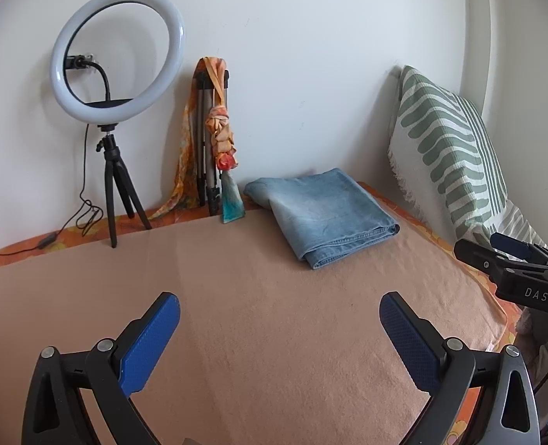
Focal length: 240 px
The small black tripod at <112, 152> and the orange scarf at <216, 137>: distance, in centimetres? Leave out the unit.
19.7

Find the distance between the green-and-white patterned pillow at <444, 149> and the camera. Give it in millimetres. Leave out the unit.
512

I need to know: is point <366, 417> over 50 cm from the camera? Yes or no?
No

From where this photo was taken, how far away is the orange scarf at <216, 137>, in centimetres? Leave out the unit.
39.9

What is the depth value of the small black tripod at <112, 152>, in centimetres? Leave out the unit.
34.1

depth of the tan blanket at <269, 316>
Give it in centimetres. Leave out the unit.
31.3

